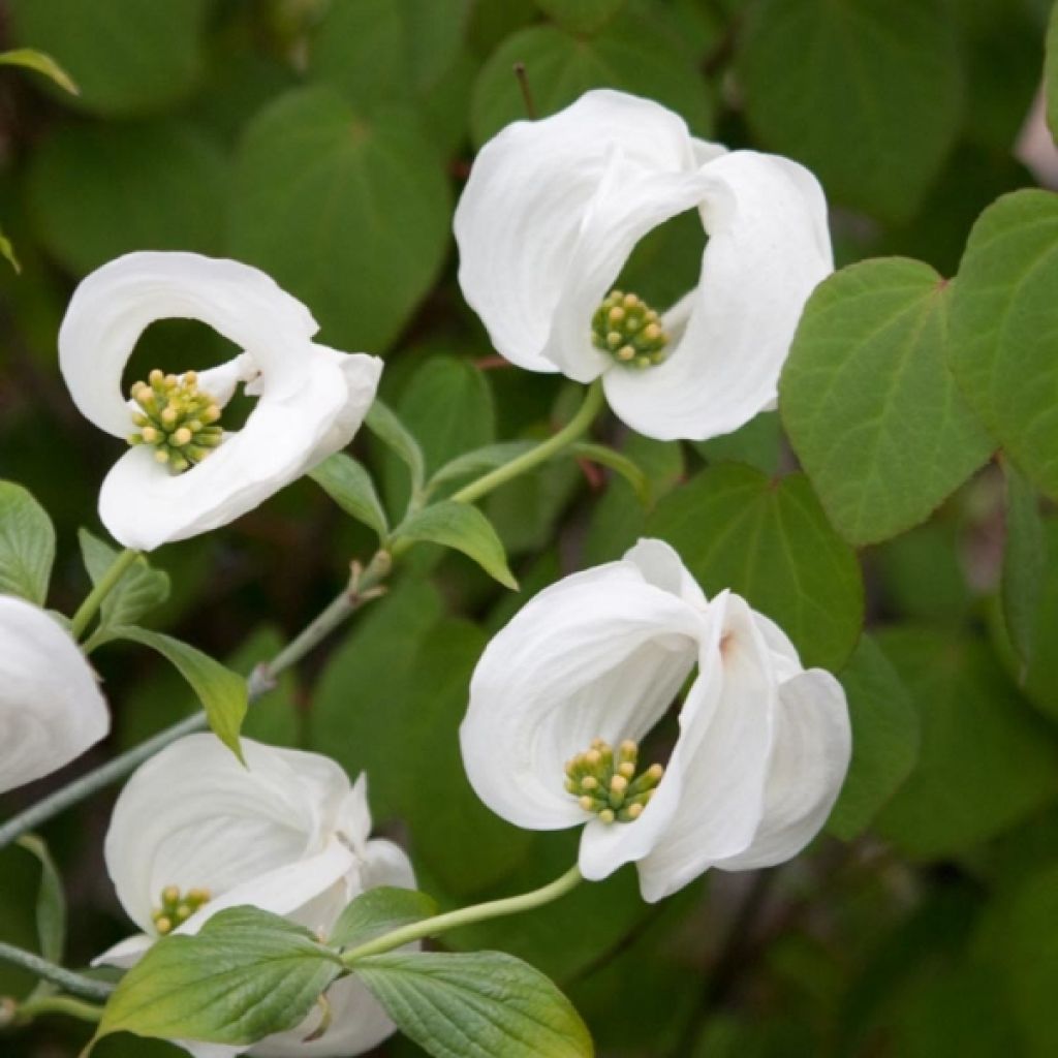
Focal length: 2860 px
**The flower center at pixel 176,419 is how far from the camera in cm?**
approximately 38.0 centimeters

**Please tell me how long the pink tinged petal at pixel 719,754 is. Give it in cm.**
approximately 3.8 centimeters

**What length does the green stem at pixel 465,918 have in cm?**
approximately 3.3 centimeters

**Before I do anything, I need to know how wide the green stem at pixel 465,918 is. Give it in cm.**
approximately 0.2 centimeters

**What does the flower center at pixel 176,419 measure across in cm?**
approximately 1.3 centimeters

